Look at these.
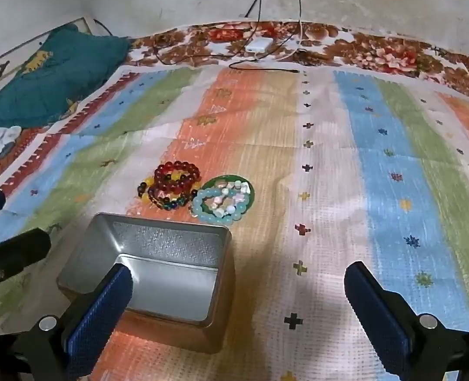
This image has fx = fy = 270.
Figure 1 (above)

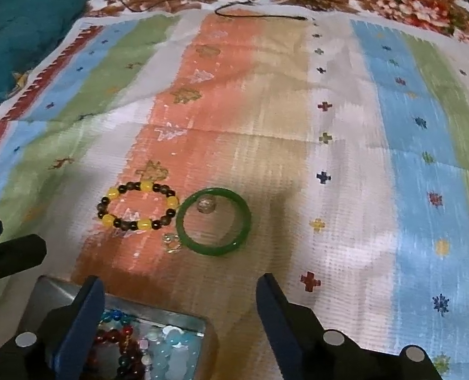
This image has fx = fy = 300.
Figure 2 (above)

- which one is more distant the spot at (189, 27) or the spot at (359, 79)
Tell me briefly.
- The spot at (189, 27) is the more distant one.
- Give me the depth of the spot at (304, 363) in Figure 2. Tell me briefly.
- 7.3 centimetres or so.
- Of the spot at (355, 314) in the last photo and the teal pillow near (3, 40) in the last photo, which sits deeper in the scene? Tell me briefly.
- It's the teal pillow near (3, 40) in the last photo.
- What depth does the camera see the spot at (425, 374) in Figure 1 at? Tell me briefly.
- It's 4.1 centimetres away.
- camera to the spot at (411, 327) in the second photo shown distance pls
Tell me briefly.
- That's 20.7 centimetres.
